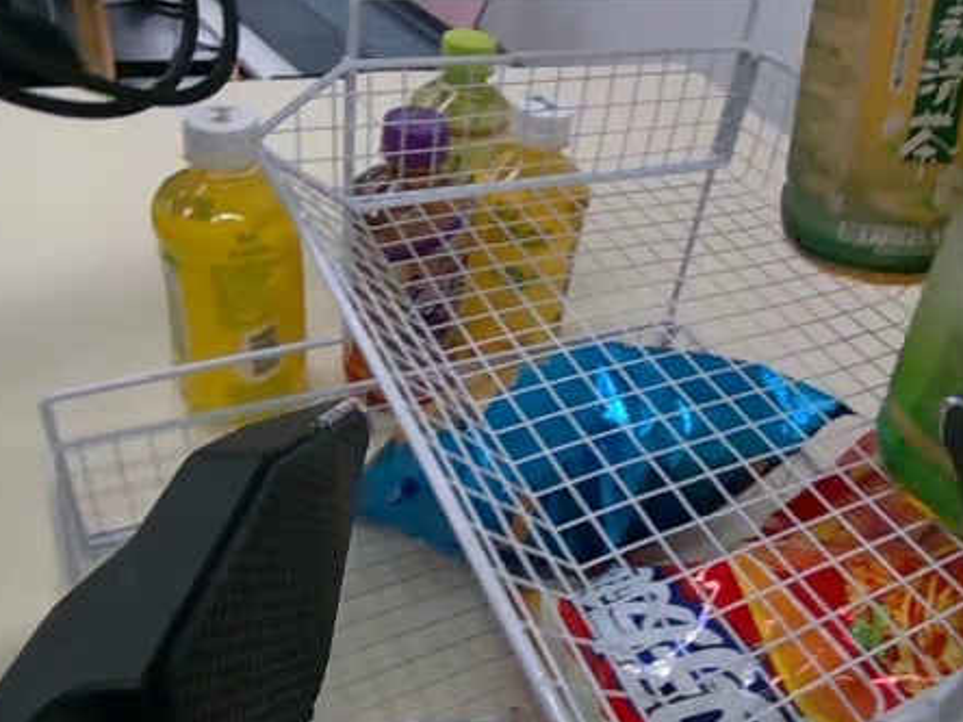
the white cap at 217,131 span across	2.7 centimeters
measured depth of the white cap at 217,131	32.6 centimeters
